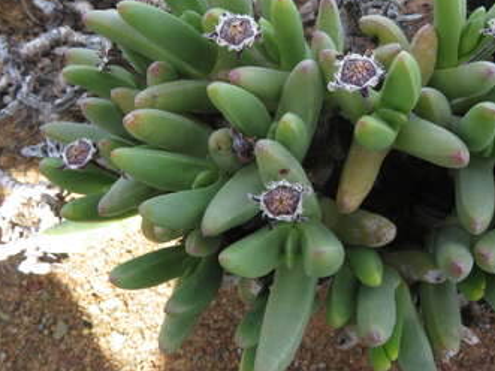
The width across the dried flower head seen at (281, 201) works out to 0.7 in.
